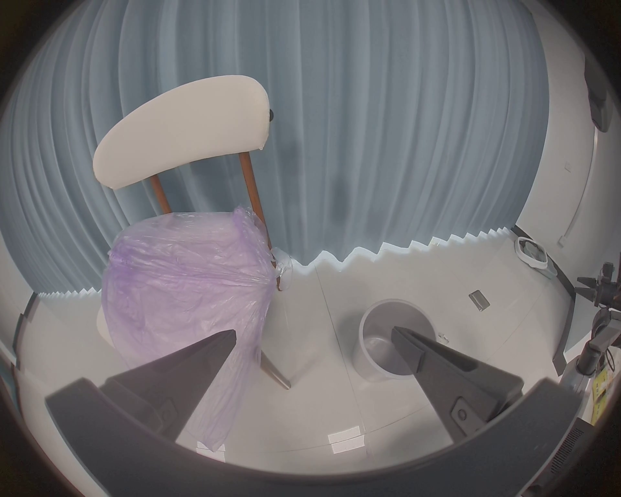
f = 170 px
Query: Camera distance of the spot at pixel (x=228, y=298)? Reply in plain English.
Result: It's about 0.235 meters away.
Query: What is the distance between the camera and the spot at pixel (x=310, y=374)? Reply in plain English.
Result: Depth: 0.503 meters.
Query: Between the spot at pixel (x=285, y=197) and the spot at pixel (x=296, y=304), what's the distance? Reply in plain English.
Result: Roughly 0.469 meters in a straight line.
